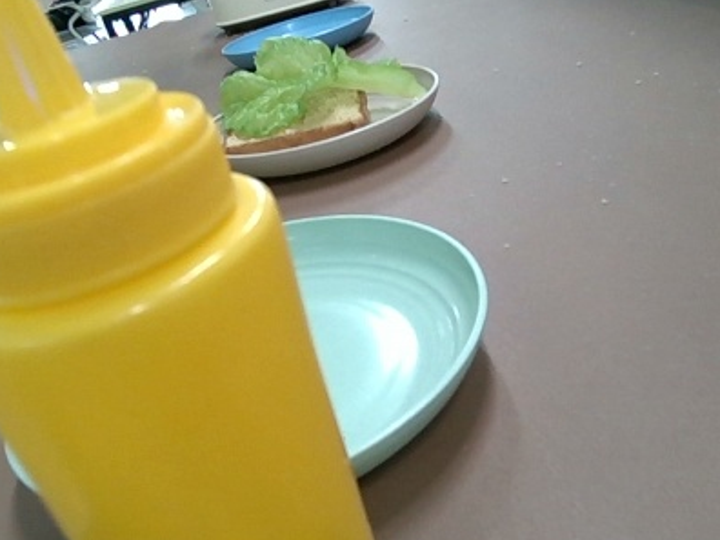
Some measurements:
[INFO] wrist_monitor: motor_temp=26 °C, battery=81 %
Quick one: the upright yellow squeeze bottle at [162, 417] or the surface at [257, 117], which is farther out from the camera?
the surface at [257, 117]
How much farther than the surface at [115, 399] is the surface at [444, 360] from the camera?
about 17.9 cm
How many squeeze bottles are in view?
One.
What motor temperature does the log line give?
26 °C.
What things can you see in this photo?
A squeeze bottle, some plates, a slice of bread and some lettuce on a table.
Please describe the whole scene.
A yellow squeeze bottle stands close to the camera on a brownish table, partly hiding a mint-green plate. Behind it, a pale plate holds bread with green lettuce on top, and a blue dish sits further back. A few small crumbs are scattered on the tabletop.
